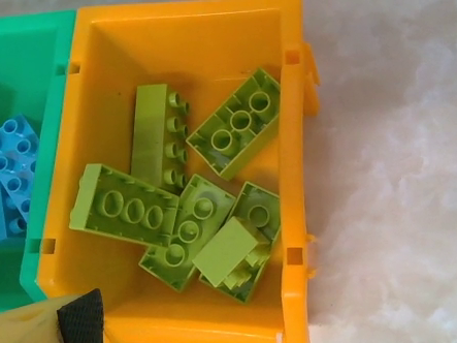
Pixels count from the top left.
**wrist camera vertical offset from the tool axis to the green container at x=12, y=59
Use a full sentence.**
From the hand camera's perspective, the green container at x=12, y=59 is offset from the gripper centerline by 0.8 inches up.

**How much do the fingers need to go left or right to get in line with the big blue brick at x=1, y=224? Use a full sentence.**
The lateral move that lines the hand up with the big blue brick at x=1, y=224 is 6.9 inches left.

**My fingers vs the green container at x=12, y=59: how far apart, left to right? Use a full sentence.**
Relative to the jaws, the side-to-side position of the green container at x=12, y=59 is 6.9 inches left.

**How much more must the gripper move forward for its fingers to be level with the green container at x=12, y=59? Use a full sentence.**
Depth-wise, along the approach, the green container at x=12, y=59 lies in front of the fingers by 7.5 inches.

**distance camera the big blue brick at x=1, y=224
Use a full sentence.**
The depth of the big blue brick at x=1, y=224 is 9.7 inches.

